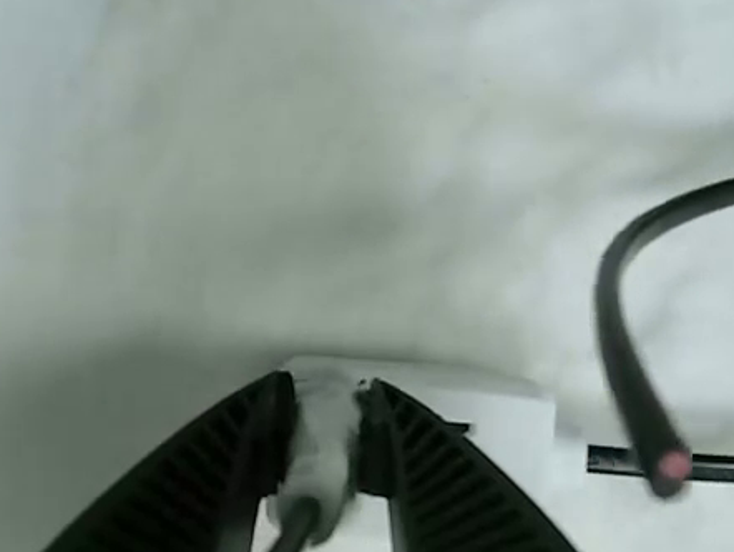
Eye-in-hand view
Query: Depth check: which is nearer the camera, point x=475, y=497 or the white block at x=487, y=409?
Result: Point x=475, y=497.
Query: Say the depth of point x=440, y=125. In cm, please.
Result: 13.3 cm.
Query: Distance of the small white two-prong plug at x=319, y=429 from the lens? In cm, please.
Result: 12.2 cm.
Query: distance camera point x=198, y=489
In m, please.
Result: 0.102 m.
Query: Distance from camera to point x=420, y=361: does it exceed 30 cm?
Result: No.
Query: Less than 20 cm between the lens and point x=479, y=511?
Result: Yes.
